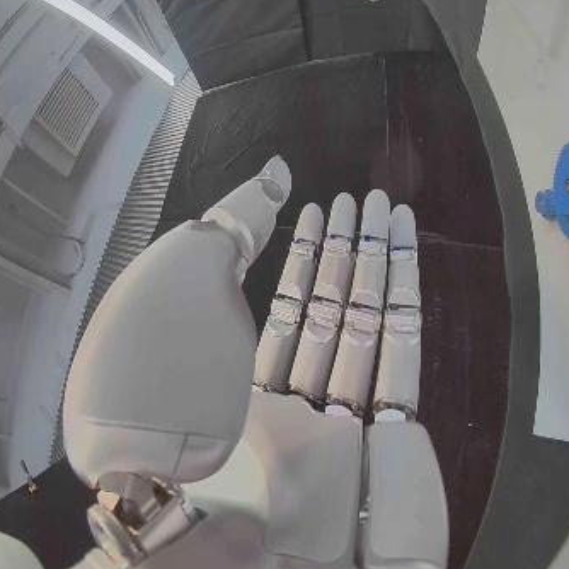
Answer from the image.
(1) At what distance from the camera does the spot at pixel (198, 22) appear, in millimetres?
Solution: The camera is 898 millimetres from the spot at pixel (198, 22).
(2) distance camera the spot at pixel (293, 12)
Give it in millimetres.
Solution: 844 millimetres.
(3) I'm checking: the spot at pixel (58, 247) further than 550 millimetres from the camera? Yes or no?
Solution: yes
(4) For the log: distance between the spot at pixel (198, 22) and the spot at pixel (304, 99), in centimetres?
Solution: My estimate is 71.6 centimetres.
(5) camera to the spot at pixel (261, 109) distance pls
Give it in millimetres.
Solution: Roughly 1086 millimetres from the viewpoint.
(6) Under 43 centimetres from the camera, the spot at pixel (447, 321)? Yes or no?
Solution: no
